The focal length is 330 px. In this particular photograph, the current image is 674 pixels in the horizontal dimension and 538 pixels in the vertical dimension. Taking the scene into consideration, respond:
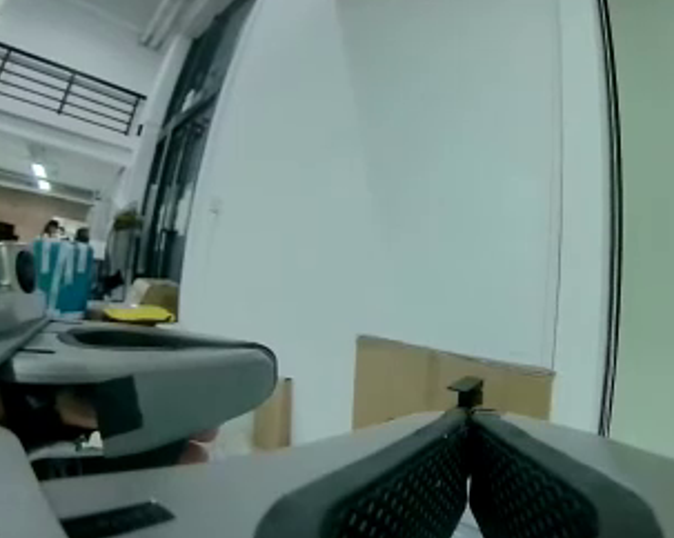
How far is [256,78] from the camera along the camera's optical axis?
199.4cm

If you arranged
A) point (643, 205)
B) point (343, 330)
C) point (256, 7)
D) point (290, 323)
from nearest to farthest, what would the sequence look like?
point (643, 205), point (343, 330), point (290, 323), point (256, 7)

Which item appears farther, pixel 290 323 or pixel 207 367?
pixel 290 323

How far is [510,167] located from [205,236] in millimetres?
1805

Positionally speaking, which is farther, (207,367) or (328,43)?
(328,43)

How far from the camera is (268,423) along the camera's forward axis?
51.24 inches

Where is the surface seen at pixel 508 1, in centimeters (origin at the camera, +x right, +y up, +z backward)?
(48.4, 89.2, -79.8)

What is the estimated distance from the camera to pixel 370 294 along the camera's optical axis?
3.492 ft

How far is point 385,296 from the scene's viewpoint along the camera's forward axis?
1015 mm

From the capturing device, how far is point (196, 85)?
12.775 feet

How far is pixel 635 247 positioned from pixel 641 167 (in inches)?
9.46

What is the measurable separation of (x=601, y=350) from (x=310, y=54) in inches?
70.46

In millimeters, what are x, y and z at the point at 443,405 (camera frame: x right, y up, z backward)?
(249, -354, -802)

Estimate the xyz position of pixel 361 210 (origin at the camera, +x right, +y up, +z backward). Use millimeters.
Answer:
(76, 196, -1135)

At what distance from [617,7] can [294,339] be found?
67.56 inches

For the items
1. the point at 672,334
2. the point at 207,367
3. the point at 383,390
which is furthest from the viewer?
the point at 383,390

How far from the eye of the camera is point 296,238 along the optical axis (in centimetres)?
138.5

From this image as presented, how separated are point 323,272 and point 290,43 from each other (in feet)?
4.67

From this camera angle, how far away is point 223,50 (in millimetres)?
3537

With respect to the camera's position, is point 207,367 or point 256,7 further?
point 256,7

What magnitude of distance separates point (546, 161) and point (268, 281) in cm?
118.4

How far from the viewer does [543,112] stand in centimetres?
69.1

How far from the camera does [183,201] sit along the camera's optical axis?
334.4 cm
